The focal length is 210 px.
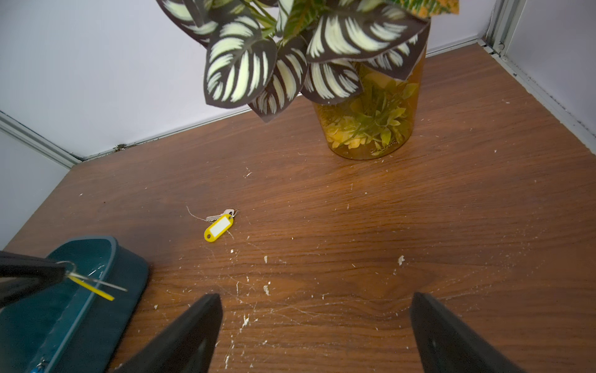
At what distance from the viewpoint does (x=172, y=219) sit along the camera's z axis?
390mm

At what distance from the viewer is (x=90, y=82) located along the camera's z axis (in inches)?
19.69

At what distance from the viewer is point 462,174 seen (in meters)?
0.26

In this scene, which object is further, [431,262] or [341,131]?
[341,131]

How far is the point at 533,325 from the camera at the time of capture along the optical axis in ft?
0.56

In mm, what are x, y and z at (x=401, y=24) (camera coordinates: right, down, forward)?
(43, -70, 96)

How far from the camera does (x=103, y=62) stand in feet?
1.53

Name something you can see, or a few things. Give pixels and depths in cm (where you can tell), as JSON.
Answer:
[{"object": "yellow-tagged key", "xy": [92, 288]}, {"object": "storage box", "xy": [126, 274], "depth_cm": 27.5}]

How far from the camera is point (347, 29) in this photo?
10.5 cm

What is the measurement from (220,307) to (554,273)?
27.4 cm

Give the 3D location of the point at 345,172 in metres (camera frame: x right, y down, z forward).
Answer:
(0.057, -0.022, 0.322)

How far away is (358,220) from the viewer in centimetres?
27.0

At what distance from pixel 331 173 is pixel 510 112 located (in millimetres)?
260

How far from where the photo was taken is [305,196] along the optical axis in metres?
0.32

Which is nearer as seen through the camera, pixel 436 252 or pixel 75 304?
pixel 436 252

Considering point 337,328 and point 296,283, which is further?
point 296,283

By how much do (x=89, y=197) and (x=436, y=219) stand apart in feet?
2.56

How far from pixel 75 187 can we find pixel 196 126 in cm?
39.4
